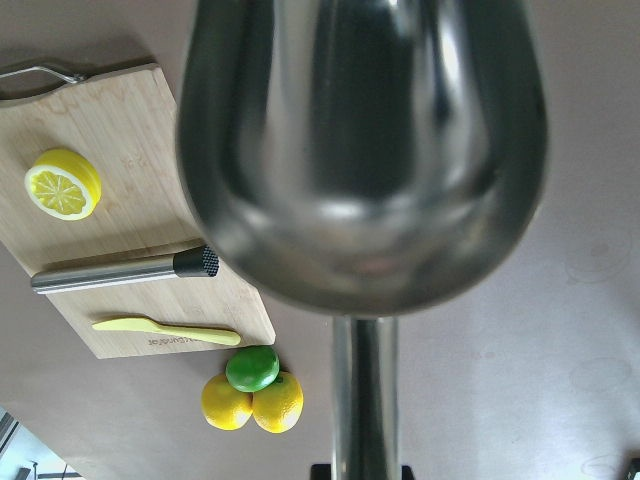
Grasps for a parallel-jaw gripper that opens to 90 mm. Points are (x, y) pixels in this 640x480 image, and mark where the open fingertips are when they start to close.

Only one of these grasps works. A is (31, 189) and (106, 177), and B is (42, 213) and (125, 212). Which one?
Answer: A

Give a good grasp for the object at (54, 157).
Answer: [[25, 150], [107, 211]]

